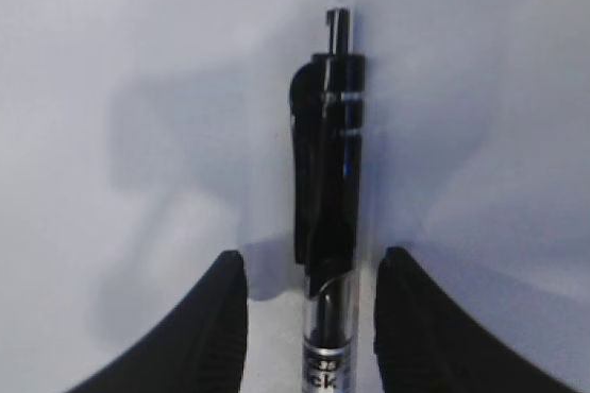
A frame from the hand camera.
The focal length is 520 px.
Q: End effector frame, image vertical: up or down toward the pen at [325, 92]?
A: up
Q: How far apart sideways are the gripper tips and the pen, and in what direction (cm)?
A: right by 0.4 cm
